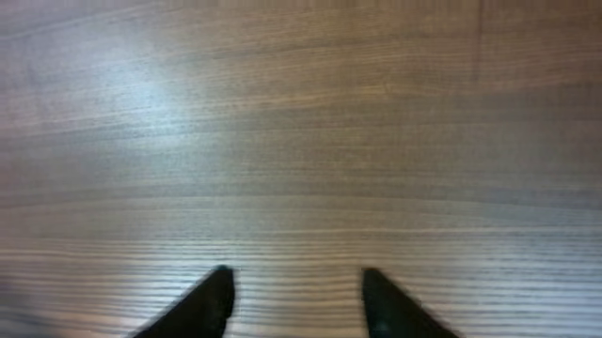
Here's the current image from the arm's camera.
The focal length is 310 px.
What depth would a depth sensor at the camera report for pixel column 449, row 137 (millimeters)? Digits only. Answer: 265
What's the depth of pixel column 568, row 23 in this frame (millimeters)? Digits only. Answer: 239
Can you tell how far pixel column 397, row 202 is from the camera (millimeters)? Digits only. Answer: 280
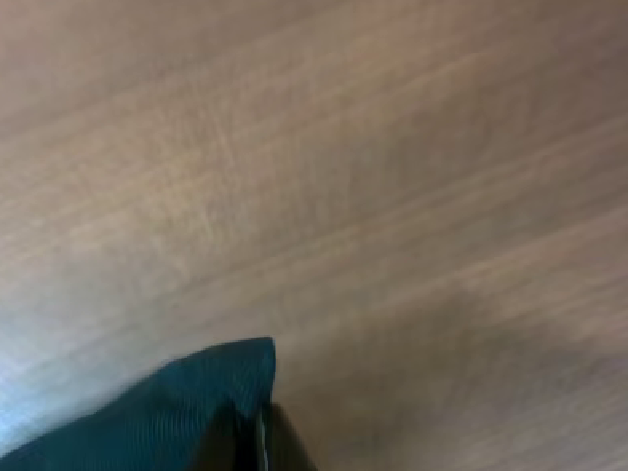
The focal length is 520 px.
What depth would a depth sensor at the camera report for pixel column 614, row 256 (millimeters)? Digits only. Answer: 173
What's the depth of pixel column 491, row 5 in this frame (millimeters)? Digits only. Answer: 209
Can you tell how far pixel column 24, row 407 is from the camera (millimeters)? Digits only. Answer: 171
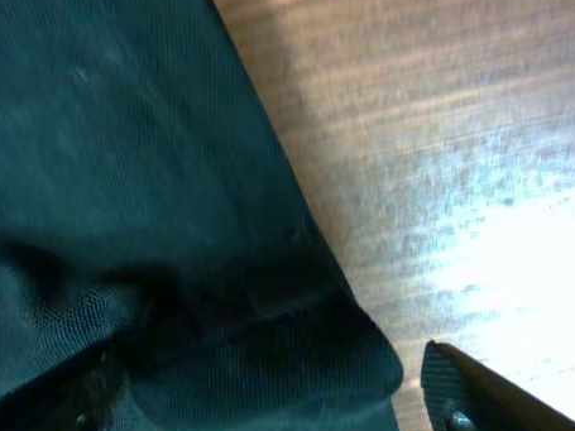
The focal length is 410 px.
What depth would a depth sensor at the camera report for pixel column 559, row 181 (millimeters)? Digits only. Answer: 115
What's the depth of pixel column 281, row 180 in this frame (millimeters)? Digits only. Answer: 108
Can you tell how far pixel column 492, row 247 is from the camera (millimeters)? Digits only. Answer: 122
